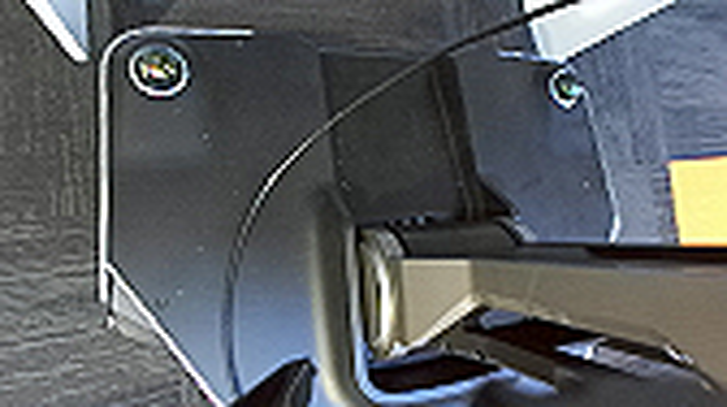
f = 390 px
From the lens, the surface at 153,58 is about 39 centimeters away.
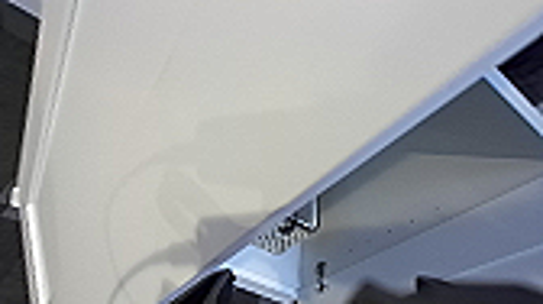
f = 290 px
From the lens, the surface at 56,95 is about 45 centimeters away.
